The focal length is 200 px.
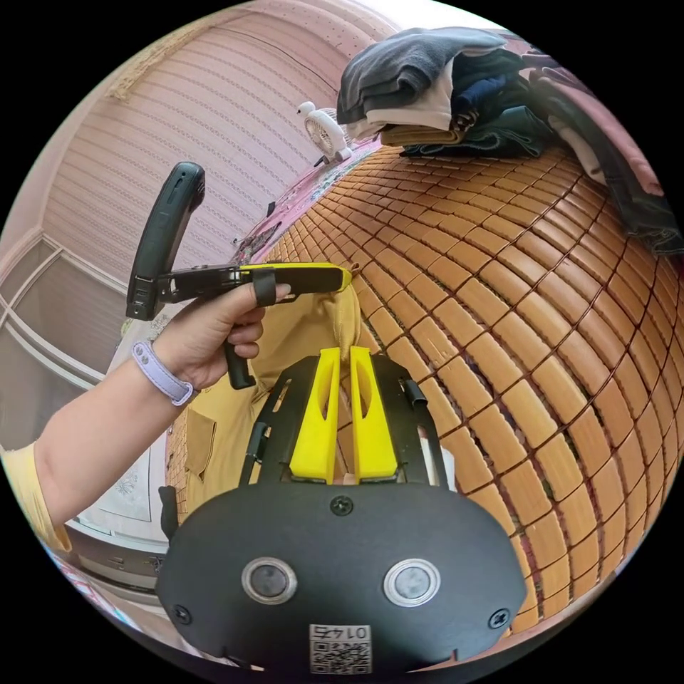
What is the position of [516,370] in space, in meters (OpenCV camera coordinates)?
(0.099, 0.012, 0.087)

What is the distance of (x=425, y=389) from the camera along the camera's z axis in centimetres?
12.2

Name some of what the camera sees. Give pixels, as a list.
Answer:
- shirt (299, 335)

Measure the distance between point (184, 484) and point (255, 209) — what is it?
1.664 meters

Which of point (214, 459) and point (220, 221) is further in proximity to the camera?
point (220, 221)

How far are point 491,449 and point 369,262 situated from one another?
207 mm

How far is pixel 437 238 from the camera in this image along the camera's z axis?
15.7 centimetres

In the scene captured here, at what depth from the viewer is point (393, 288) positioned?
171 mm

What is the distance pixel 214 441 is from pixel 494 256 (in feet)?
1.602

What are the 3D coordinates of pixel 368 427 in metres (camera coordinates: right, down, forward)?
(0.009, 0.029, 0.070)

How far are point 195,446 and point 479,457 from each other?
1.913ft

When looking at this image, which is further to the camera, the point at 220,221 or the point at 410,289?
the point at 220,221

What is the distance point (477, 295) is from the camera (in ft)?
0.386

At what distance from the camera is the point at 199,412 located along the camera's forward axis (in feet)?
1.453

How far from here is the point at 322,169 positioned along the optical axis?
2.189 feet

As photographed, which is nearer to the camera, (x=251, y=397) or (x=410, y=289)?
(x=410, y=289)

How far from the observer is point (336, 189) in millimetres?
412

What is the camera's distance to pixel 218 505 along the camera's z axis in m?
0.040
